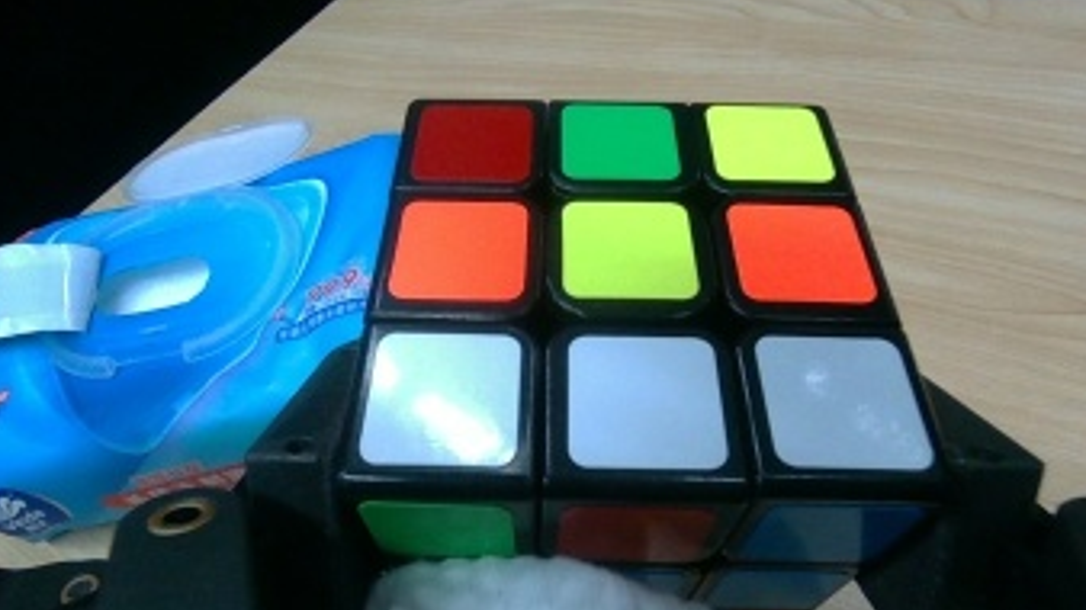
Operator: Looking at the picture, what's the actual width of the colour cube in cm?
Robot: 6.2 cm
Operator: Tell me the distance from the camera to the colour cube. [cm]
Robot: 7.3 cm
